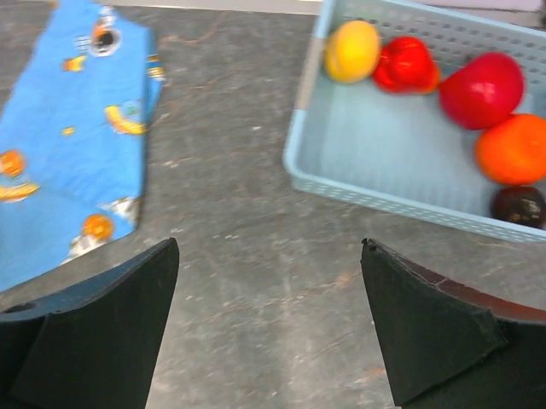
Relative to the camera, the surface at (55, 196) sits at a depth of 0.369 m.
Of the surface at (472, 283) and the surface at (472, 392), the lower depth value goes to the surface at (472, 392).
The vector from the surface at (472, 392) to the surface at (300, 269) has a length of 0.297 m.
